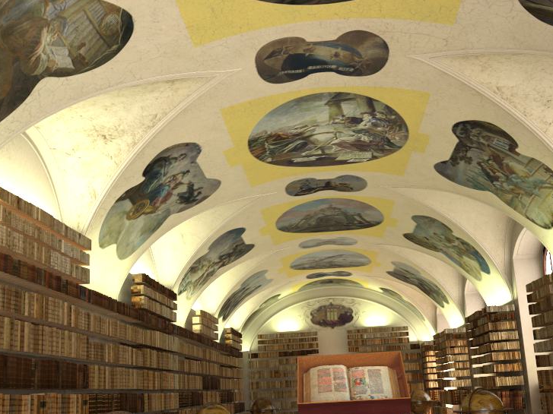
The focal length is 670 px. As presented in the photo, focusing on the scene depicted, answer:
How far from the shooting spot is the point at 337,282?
38100 mm

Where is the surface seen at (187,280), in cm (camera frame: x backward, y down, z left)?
(-2276, 250, 301)

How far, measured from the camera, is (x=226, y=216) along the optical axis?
812 inches

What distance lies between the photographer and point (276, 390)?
121ft

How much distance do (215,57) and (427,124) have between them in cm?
545

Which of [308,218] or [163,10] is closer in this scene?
[163,10]

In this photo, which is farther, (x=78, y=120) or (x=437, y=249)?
(x=437, y=249)

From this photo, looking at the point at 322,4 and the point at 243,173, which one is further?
the point at 243,173

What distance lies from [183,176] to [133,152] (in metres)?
2.57

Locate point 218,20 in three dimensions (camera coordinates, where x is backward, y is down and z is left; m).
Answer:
(-10.77, -2.93, 0.91)

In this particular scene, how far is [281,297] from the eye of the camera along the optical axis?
3880 cm

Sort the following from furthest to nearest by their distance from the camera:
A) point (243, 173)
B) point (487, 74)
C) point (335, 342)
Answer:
point (335, 342) → point (243, 173) → point (487, 74)

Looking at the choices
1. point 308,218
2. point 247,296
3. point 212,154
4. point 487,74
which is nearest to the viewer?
point 487,74

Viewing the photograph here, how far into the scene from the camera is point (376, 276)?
34.3 metres

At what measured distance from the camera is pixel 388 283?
35.4 m

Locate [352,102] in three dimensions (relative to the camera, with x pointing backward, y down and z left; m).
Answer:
(-14.41, -2.20, -1.61)

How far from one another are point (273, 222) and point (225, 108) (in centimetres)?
976

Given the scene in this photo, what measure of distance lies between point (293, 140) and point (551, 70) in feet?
20.5

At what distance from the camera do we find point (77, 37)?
9.70 meters

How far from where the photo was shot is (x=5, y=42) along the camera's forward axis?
8884 millimetres

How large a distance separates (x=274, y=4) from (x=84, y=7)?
2.98 m

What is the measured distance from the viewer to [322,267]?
3304 centimetres

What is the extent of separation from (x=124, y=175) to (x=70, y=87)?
3676mm
